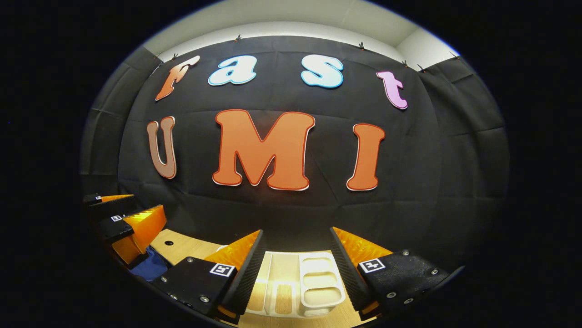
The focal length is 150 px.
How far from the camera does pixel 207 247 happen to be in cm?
53.4

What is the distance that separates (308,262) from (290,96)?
0.650m

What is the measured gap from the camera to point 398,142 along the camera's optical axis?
0.571 meters

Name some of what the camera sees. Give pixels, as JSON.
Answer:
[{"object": "schoolbag", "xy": [149, 269]}]

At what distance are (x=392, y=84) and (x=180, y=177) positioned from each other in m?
1.234

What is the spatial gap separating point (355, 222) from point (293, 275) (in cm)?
38.2

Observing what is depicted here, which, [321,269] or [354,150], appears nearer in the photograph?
[321,269]

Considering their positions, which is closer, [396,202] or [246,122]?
[246,122]

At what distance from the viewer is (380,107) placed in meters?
0.555

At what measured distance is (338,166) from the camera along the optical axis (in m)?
0.542

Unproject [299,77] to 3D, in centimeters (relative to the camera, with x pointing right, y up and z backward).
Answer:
(3.5, 44.3, -52.1)

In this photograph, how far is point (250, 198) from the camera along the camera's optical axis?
0.531 meters

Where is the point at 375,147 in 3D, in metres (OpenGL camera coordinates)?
(0.358, 0.100, -0.549)

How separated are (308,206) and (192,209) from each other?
1.687ft

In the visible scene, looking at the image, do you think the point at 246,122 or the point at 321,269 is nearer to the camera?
the point at 321,269

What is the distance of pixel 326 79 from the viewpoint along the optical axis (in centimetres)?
53.1

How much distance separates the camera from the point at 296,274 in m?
0.333

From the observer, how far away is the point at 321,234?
58.2 centimetres
